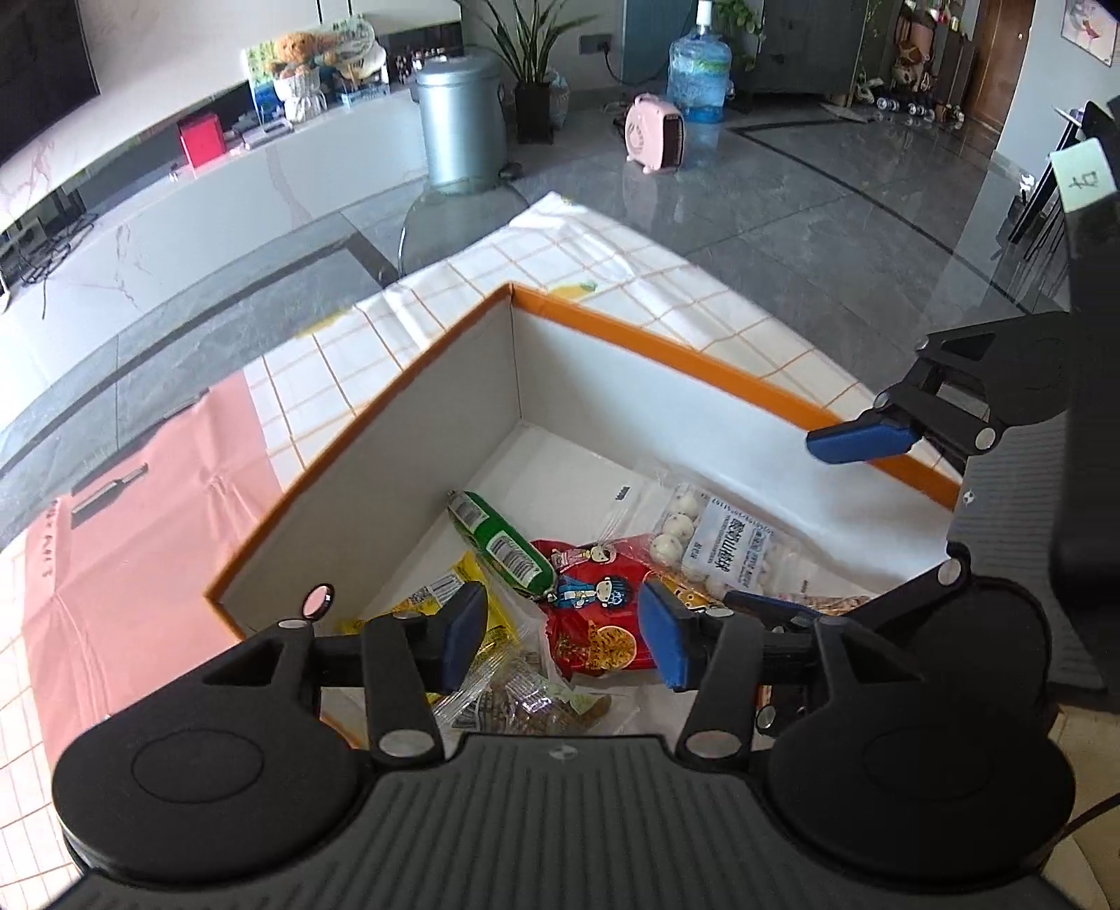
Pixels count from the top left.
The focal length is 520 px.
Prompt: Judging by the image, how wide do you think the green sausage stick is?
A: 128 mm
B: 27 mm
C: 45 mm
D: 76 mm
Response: B

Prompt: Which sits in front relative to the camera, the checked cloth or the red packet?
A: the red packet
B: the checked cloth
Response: A

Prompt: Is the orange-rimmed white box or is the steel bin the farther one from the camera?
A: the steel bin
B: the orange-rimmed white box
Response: A

